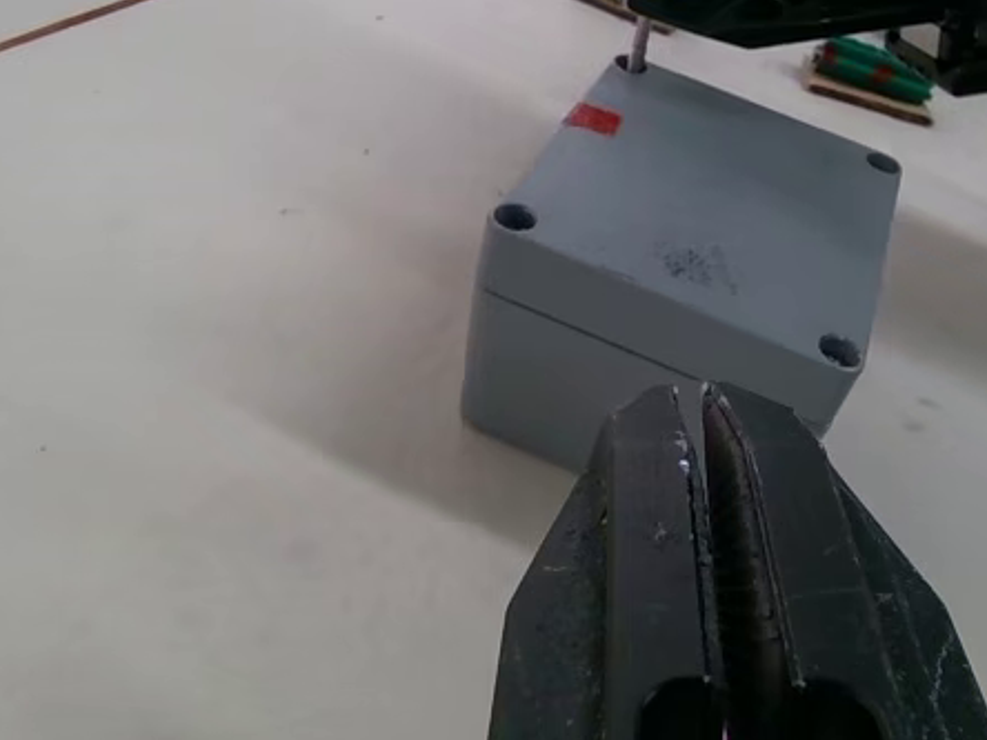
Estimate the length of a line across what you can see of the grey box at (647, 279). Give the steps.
Actual span: about 7.2 cm
Opposite edges: (489, 218), (862, 363)
Apparent span = sqrt((862 - 489)^2 + (363 - 218)^2) = 400 px
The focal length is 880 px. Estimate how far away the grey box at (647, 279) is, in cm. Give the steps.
Depth = focal length * actual span / apparent span = 880 * 7.2 / 400 = 15.8 cm
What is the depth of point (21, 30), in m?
0.240
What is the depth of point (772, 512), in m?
0.069
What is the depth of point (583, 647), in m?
0.062
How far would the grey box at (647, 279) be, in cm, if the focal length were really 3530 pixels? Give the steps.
Depth = focal length * actual span / apparent span = 3530 * 7.2 / 400 = 63.5 cm
